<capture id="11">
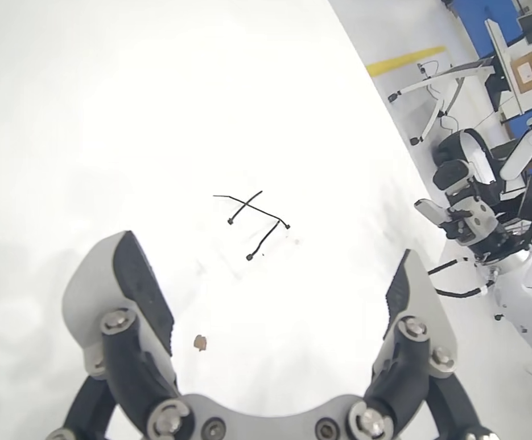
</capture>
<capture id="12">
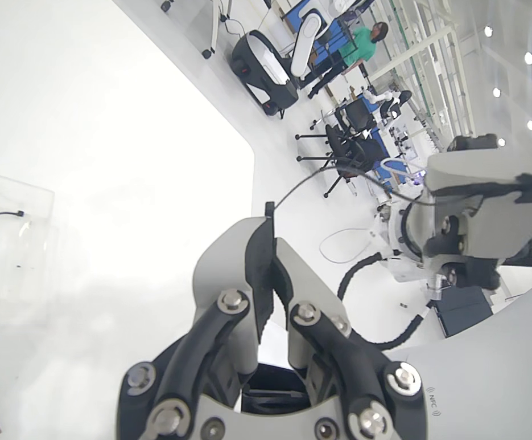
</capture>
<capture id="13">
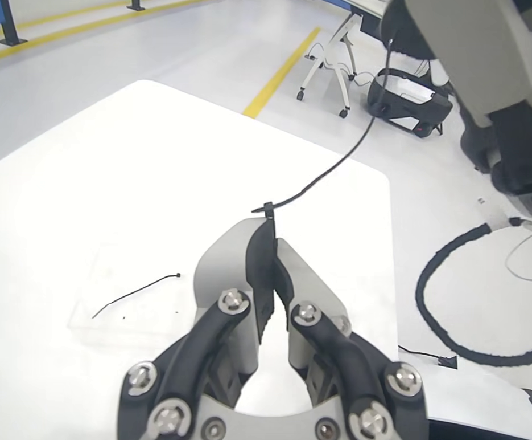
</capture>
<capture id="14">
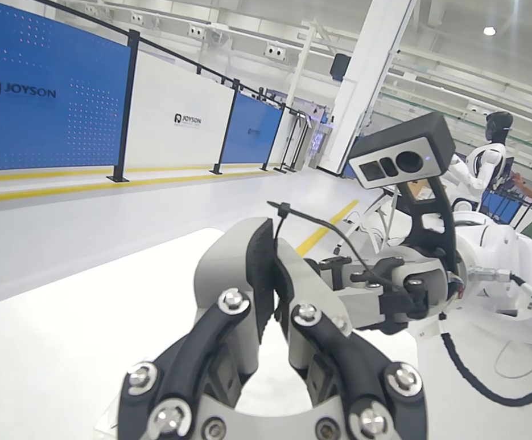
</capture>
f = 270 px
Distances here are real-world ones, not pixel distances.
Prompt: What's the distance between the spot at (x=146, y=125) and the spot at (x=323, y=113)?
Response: ~150.1 in

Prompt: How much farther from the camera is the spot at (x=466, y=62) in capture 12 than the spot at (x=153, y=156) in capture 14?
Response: 84.8 in

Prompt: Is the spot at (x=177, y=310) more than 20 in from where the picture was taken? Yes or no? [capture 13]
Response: no

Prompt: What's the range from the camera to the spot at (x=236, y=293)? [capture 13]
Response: ~3.2 in

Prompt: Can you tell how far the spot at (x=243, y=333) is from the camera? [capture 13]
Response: ~3.2 in

